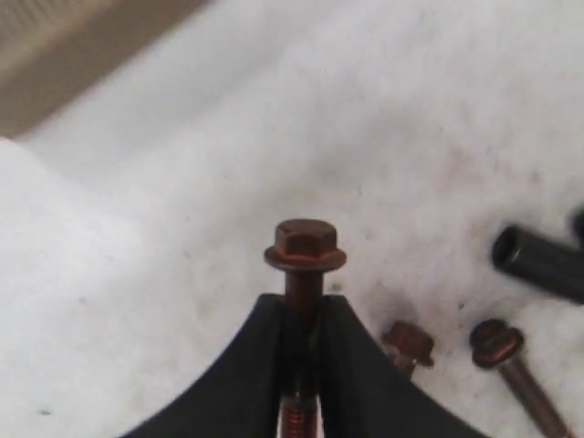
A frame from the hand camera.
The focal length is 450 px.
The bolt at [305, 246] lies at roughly 10.4 cm from the camera.
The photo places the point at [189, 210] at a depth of 16.8 cm.
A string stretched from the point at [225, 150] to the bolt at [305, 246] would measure 7.5 cm.
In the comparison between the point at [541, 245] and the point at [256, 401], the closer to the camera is the point at [256, 401].
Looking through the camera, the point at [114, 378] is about 16.8 cm away.
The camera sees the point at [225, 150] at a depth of 16.8 cm.
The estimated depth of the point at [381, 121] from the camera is 17.0 cm.
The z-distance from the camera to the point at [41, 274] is 16.6 cm.
